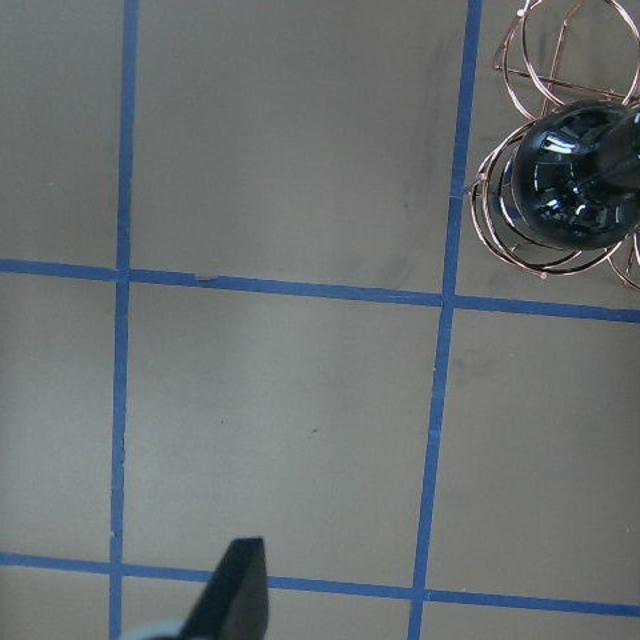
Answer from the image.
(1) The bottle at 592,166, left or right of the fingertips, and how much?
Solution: Right by 2.6 inches
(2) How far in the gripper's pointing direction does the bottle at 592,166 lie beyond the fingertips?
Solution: 4.2 inches
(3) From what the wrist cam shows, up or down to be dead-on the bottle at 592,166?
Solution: Up
